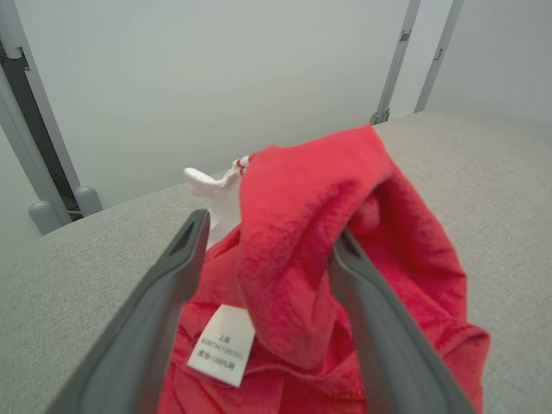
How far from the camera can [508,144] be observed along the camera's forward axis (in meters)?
0.544

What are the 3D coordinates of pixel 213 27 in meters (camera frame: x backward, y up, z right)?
(-0.533, 0.351, -0.122)

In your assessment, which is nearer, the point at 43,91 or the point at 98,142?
the point at 43,91

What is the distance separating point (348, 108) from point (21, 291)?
0.941 metres

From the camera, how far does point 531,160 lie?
1.618 feet

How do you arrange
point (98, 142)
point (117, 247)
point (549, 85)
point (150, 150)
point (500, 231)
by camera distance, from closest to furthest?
point (117, 247) < point (500, 231) < point (98, 142) < point (150, 150) < point (549, 85)

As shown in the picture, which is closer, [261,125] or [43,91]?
[43,91]

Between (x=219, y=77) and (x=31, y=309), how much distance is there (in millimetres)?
527

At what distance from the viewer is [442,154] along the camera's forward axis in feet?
1.581

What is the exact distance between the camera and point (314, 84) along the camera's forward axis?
0.788 m

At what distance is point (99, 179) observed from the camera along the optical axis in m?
0.559

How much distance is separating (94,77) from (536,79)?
99.7 centimetres

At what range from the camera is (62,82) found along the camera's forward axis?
433mm

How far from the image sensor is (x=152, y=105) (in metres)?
0.546

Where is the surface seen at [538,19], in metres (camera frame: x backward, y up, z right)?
(-0.644, 0.451, 0.632)

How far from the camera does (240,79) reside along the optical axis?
63.4cm

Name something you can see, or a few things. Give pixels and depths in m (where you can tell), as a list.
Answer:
- seat [534,230]: 0.336 m
- clothing [303,276]
- little white tag [222,345]

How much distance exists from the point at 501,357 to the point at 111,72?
0.636m
